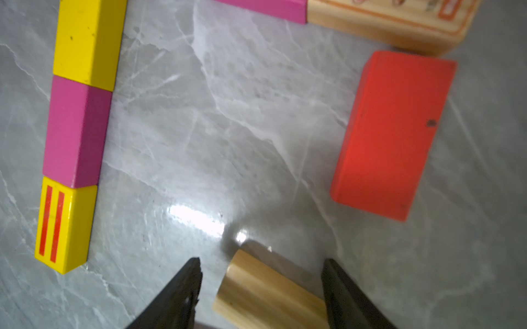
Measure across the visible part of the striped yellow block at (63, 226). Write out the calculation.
True size: about 5.6 cm
Endpoints: (57, 271), (69, 188)
Size in pixels = sqrt((69 - 57)^2 + (271 - 188)^2) = 84 px
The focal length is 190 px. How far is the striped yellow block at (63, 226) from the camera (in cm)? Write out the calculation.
Distance from the camera = focal length * true size / size in pixels = 190 * 5.6 / 84 = 12.7 cm
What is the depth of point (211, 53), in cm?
10.4
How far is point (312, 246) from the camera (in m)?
0.099
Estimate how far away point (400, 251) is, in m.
0.090
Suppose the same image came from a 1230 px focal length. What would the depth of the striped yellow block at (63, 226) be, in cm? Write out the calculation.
Distance from the camera = focal length * true size / size in pixels = 1230 * 5.6 / 84 = 82.0 cm
